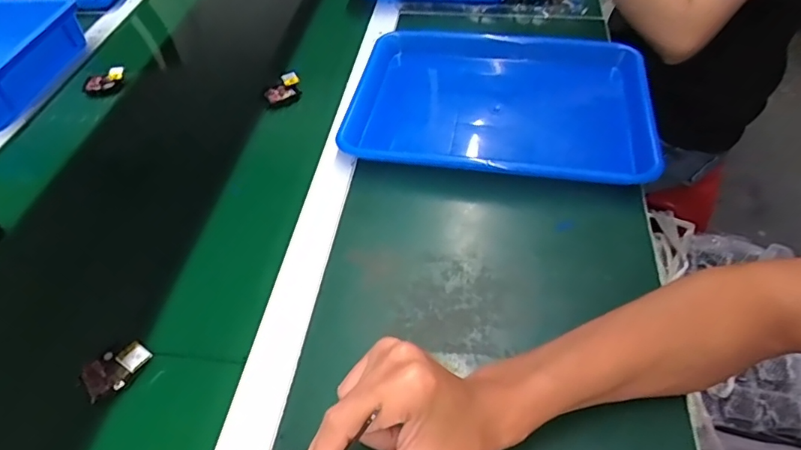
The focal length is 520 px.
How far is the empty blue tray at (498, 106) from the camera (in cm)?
61.7
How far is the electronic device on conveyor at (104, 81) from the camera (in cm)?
70.5
